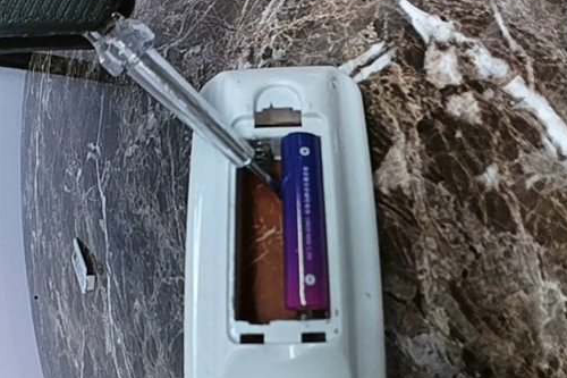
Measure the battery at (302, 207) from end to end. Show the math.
Actual size ≈ 4.3 cm
Edge pixels: (299, 133), (307, 311)
Apparent size = √((307 - 299)² + (311 - 133)²) = 178 px
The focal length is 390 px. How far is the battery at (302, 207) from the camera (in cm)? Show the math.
Depth = focal length · actual size / apparent size = 390 · 4.3 / 178 = 9.4 cm
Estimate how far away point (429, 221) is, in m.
0.101
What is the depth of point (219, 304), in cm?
8.8
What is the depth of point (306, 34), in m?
0.131
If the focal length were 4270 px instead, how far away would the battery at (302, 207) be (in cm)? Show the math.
Depth = focal length · actual size / apparent size = 4270 · 4.3 / 178 = 103.2 cm
